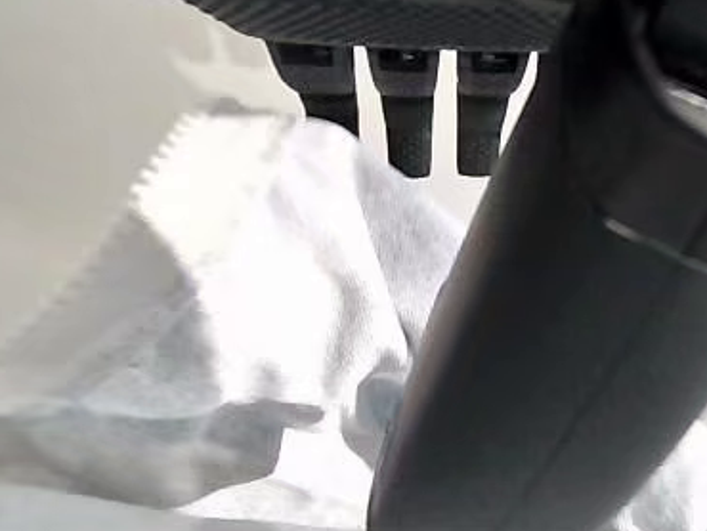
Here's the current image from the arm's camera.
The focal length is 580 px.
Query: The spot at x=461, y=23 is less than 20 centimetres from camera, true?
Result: yes
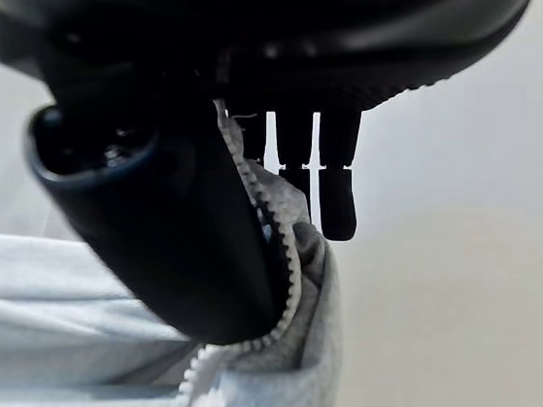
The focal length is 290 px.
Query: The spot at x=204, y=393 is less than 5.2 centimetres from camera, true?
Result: no
